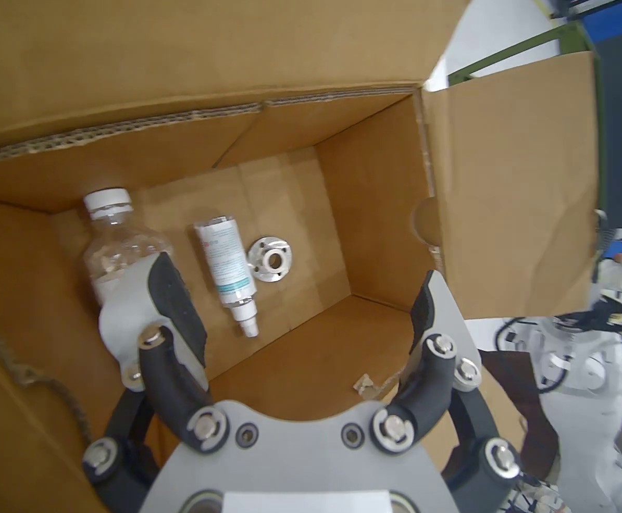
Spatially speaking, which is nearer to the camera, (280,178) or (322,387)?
(322,387)

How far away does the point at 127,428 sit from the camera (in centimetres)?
6.8

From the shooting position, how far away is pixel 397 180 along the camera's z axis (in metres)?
0.265

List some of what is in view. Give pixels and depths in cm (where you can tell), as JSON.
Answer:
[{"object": "small white spray bottle", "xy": [227, 266], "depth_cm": 25.3}, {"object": "round metal flange", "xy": [271, 260], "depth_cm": 31.2}, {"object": "clear plastic bottle", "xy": [113, 232]}]

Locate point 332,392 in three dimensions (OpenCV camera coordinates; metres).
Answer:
(0.021, 0.134, 0.243)

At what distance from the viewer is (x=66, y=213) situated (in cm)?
20.4

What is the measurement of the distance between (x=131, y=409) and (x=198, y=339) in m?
0.031

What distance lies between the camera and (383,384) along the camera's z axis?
0.238 metres

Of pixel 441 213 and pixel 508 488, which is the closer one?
pixel 508 488

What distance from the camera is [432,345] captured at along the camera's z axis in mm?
78

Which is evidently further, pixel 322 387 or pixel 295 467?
pixel 322 387

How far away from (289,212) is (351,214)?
81mm

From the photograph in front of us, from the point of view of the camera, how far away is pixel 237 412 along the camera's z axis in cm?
6.0

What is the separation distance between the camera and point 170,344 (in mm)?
76

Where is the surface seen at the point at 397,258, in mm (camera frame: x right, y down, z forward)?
(104, 2, 302)

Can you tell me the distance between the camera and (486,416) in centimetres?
7.0

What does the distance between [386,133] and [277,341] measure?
0.278 metres

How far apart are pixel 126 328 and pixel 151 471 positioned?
4.3 cm
